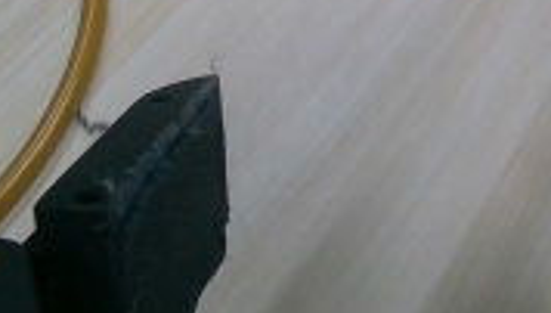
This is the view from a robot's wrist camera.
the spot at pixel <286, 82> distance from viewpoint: 151 millimeters.
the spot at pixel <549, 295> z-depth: 126 millimeters.
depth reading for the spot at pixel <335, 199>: 139 millimeters.
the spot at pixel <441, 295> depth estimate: 129 millimeters.
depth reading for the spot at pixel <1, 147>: 151 millimeters.
